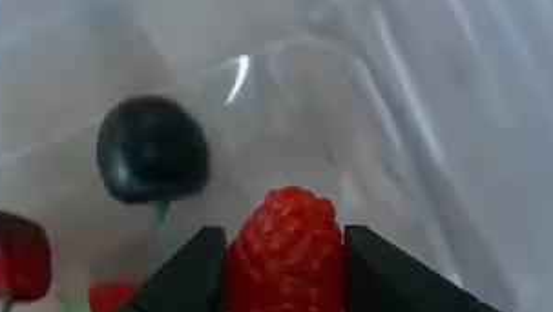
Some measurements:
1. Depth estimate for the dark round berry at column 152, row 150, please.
I'd estimate 0.132 m.
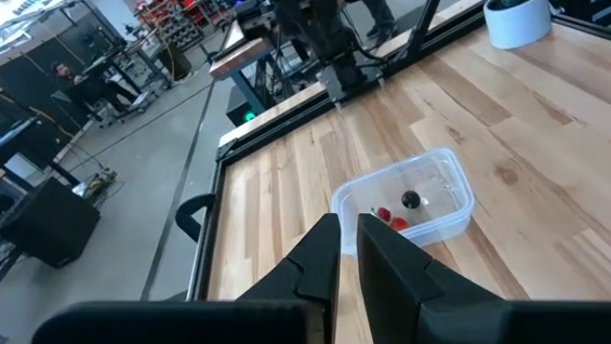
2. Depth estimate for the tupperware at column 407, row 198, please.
I'd estimate 0.465 m.
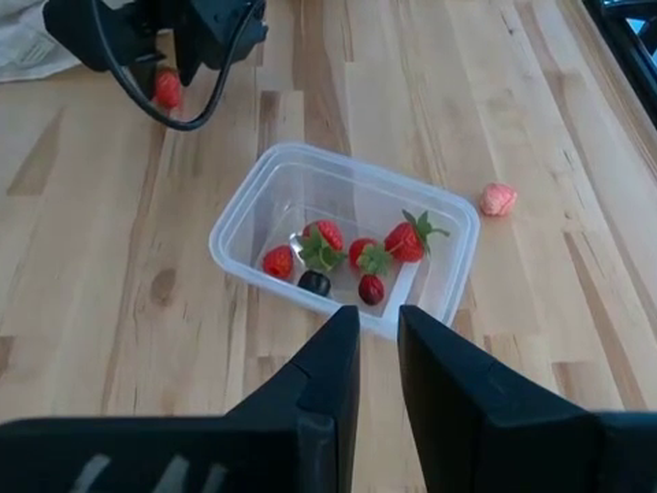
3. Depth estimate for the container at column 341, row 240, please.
I'd estimate 0.352 m.
